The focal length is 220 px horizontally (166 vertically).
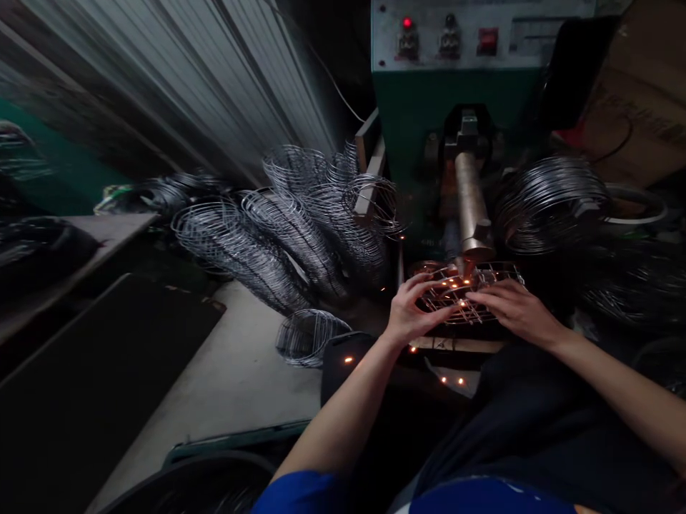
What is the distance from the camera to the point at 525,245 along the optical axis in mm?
422

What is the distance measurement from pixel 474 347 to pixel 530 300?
604mm

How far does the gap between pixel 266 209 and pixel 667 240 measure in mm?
1391

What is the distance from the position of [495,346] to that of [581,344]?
0.55 metres

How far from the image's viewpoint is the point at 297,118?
112.7 centimetres

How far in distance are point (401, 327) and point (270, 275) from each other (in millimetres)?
612

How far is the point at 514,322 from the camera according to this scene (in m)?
0.24

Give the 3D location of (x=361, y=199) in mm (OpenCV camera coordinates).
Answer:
(36, -141, 428)

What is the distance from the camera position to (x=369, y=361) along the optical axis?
33.1 centimetres

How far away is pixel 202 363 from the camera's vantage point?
4.053 ft

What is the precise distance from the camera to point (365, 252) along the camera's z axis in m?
0.76

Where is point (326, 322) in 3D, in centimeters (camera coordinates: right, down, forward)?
(-4.4, 26.1, 72.9)

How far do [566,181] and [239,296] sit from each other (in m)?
1.49

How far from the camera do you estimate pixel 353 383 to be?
321 millimetres

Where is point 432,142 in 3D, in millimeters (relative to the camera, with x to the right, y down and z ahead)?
(170, -301, 411)

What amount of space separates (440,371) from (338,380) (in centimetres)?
58.7

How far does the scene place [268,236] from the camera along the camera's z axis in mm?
783

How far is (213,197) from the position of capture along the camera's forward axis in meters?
1.49
